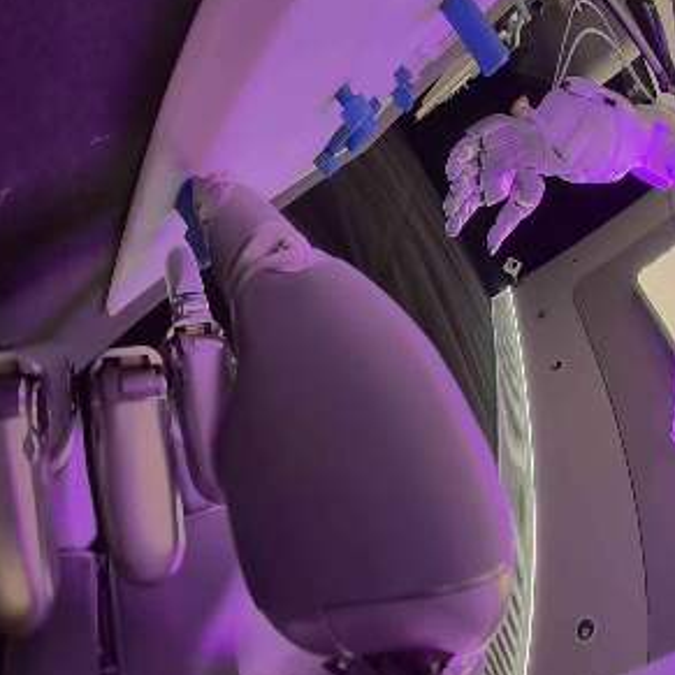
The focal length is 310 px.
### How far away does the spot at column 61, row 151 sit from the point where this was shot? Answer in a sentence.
The camera sees the spot at column 61, row 151 at a depth of 1.9 inches.

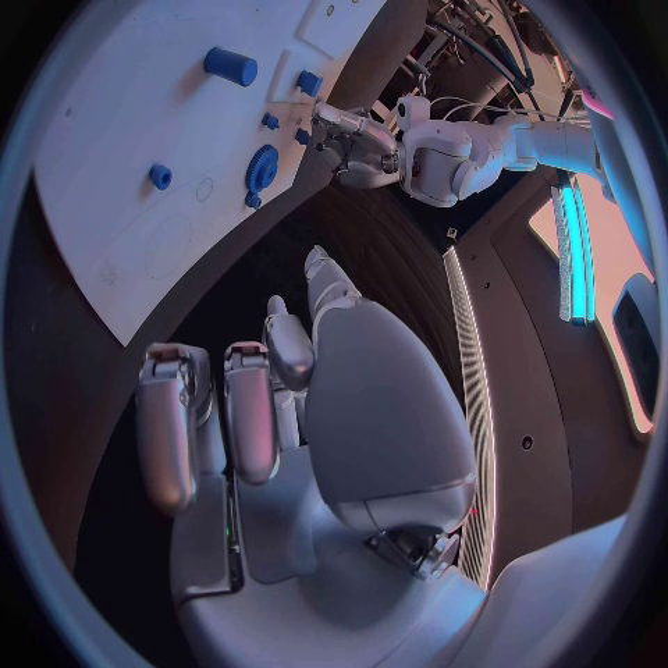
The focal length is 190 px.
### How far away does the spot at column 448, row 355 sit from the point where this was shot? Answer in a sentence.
The camera sees the spot at column 448, row 355 at a depth of 56.3 inches.

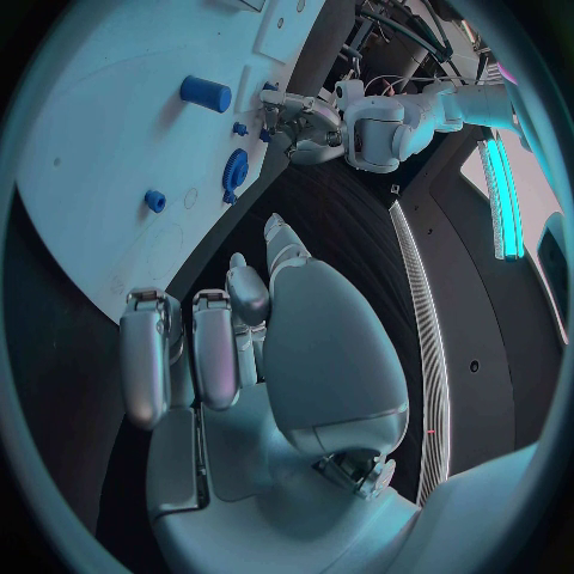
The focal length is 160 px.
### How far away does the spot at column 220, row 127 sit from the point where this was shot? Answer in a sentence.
The camera sees the spot at column 220, row 127 at a depth of 5.9 inches.

